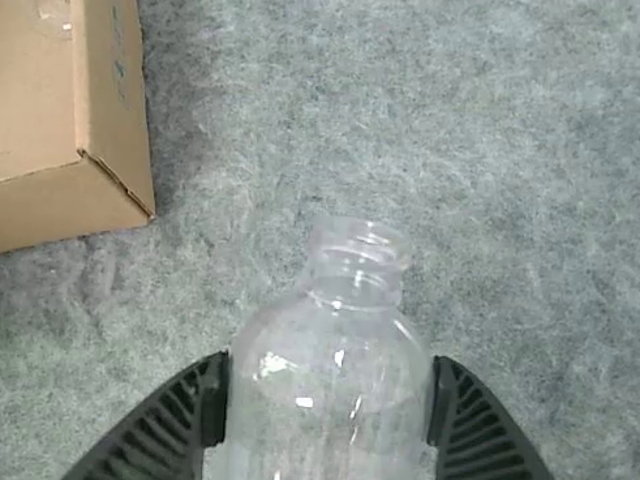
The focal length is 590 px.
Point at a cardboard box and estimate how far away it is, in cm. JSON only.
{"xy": [28, 135], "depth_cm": 25.3}
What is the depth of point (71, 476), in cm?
9.1
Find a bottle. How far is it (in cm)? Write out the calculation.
Location: (314, 465)
Endpoints: (230, 396), (422, 431)
Size in pixels = sqrt((422 - 230)^2 + (431 - 396)^2) = 195 px
True size ≈ 4.4 cm
Depth = focal length * true size / size in pixels = 590 * 4.4 / 195 = 13.3 cm
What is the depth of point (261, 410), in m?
0.13
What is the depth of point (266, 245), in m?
0.23
